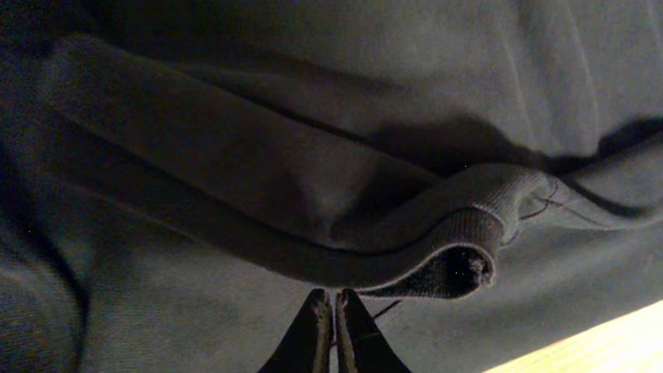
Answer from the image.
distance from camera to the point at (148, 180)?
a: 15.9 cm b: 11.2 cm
b: 11.2 cm

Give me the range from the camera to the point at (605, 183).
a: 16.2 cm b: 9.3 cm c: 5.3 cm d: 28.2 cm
a: 16.2 cm

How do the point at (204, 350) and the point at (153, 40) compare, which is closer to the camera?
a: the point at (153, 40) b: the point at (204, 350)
a: the point at (153, 40)

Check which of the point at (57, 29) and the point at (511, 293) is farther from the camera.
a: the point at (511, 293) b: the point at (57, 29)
a: the point at (511, 293)

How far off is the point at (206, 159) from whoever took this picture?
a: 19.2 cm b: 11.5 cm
b: 11.5 cm

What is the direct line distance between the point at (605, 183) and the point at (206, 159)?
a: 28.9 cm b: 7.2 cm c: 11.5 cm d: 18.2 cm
d: 18.2 cm

